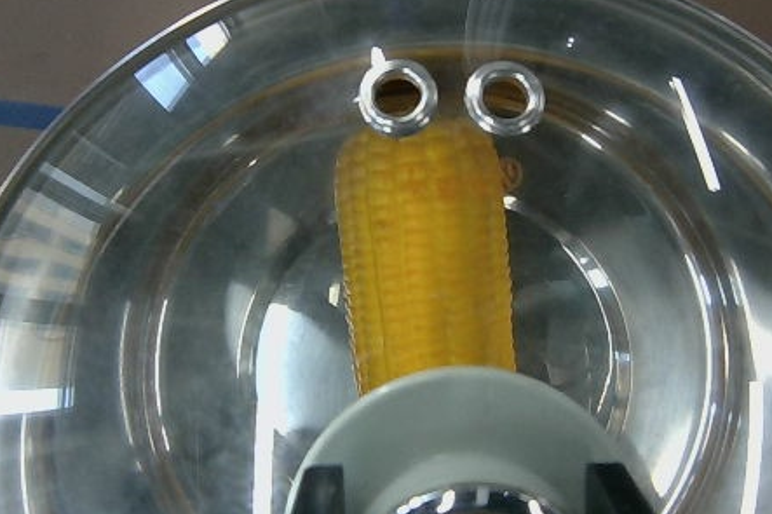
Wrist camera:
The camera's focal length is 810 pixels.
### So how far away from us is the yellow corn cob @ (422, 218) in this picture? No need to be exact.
22 cm

